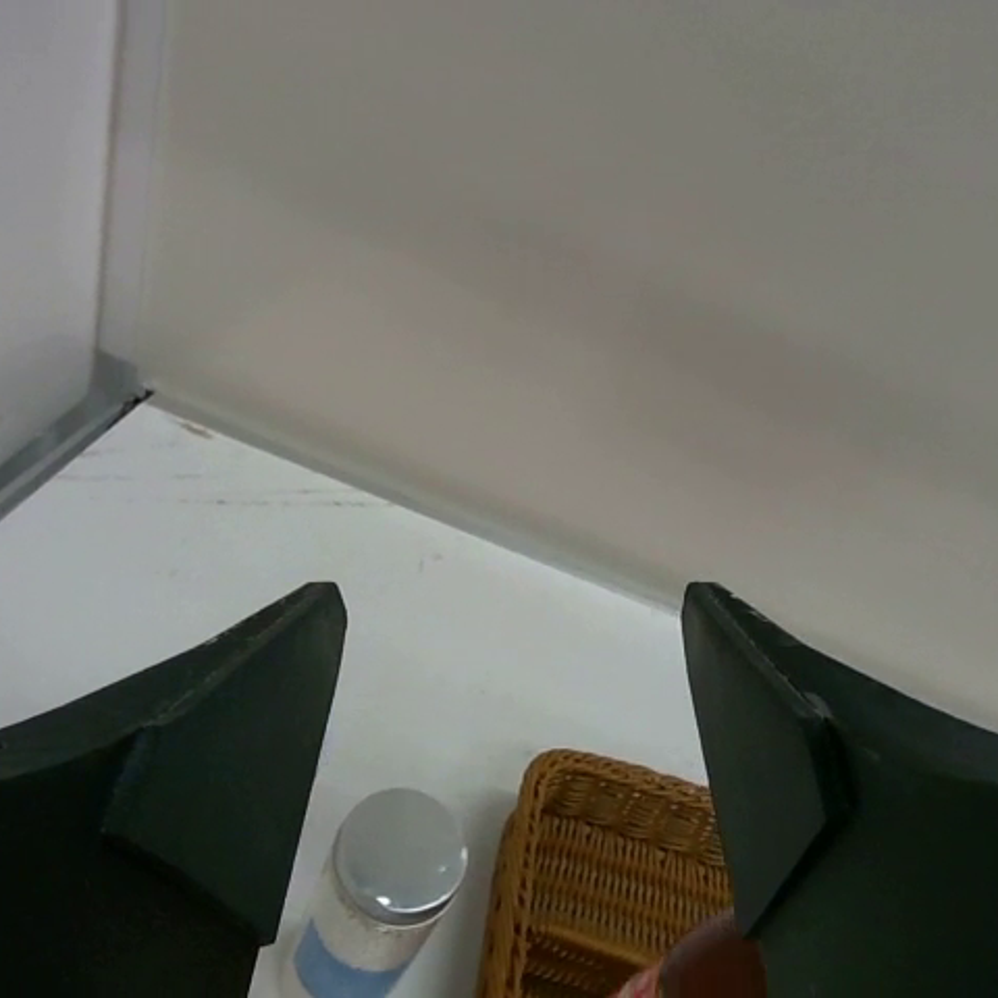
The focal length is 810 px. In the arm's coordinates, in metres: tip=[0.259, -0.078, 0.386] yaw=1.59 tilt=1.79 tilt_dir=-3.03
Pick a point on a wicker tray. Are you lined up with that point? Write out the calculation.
Wicker tray: at (608, 868)
Where the gripper would land if lowered vertically: below the picture
Gap right in the picture ≈ 0.201 m
Gap up in the picture ≈ 0.176 m
Picture right, in the arm's axes = (cos(yaw), sin(yaw)) = (cos(1.59), sin(1.59)) = (-0.019, 1.000)
Picture up, in the arm's axes = (-sin(yaw), cos(yaw)) = (-1.000, -0.019)
Move = gap right × picture right + gap up × picture up = 0.201 × (-0.019, 1.000) + 0.176 × (-1.000, -0.019) = (-0.180, 0.198) m
Target = tip + move = (0.259, -0.078) + (-0.180, 0.198) = (0.079, 0.120) m
Distance to move = √((-0.180)² + 0.198²) = 0.268 m
Lined up (within 0.02 m)? 0.268 ≥ 0.02, so no
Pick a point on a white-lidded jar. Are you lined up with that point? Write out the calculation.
White-lidded jar: at (396, 868)
Where the gripper would land if lowered vertically: below the picture
Gap right in the picture ≈ 0.033 m
Gap up in the picture ≈ 0.073 m
Picture right, in the arm's axes = (cos(yaw), sin(yaw)) = (cos(1.59), sin(1.59)) = (-0.019, 1.000)
Picture up, in the arm's axes = (-sin(yaw), cos(yaw)) = (-1.000, -0.019)
Move = gap right × picture right + gap up × picture up = 0.033 × (-0.019, 1.000) + 0.073 × (-1.000, -0.019) = (-0.074, 0.032) m
Target = tip + move = (0.259, -0.078) + (-0.074, 0.032) = (0.185, -0.046) m
Distance to move = √((-0.074)² + 0.032²) = 0.081 m
Lined up (within 0.02 m)? 0.081 ≥ 0.02, so no
